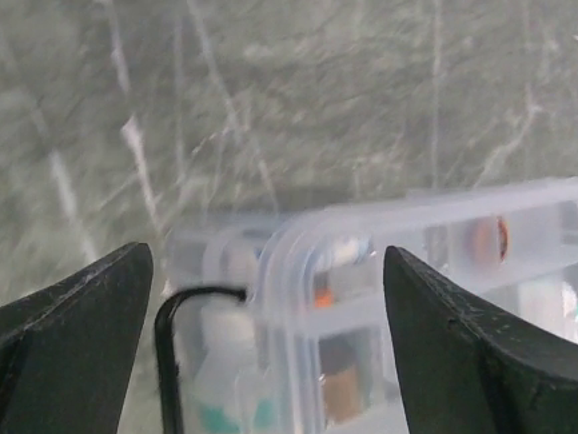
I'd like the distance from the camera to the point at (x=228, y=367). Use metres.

0.300 metres.

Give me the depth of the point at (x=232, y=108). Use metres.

0.297 metres.

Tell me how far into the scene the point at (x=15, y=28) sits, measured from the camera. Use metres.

0.236 metres.

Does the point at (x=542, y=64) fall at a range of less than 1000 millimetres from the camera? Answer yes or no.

Yes.

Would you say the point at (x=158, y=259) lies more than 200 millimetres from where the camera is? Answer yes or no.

Yes.

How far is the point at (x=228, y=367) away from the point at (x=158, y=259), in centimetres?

7.6 centimetres.

